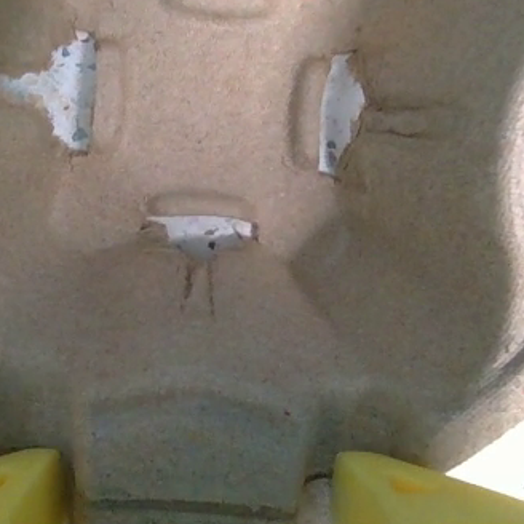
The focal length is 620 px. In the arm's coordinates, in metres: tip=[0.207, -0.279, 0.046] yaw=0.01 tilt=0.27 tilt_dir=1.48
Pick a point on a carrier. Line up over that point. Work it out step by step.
Carrier: at (189, 111)
Where the gripper would land: (196, 481)
Gap right in the picture ≈ 0.000 m
Gap up in the picture ≈ 0.055 m
Picture right, in the arm's axes = (cos(yaw), sin(yaw)) = (cos(0.01), sin(0.01)) = (1.000, 0.010)
Picture up, in the arm's axes = (-sin(yaw), cos(yaw)) = (-0.010, 1.000)
Move = gap right · picture right + gap up · picture up = 0.000 · (1.000, 0.010) + 0.055 · (-0.010, 1.000) = (-0.001, 0.055) m
New position = tip + move = (0.207, -0.279) + (-0.001, 0.055) = (0.206, -0.224) m
Distance to move = √((-0.001)² + 0.055²) = 0.055 m
Lined up already (within 0.02 m)? 0.055 ≥ 0.02, so no
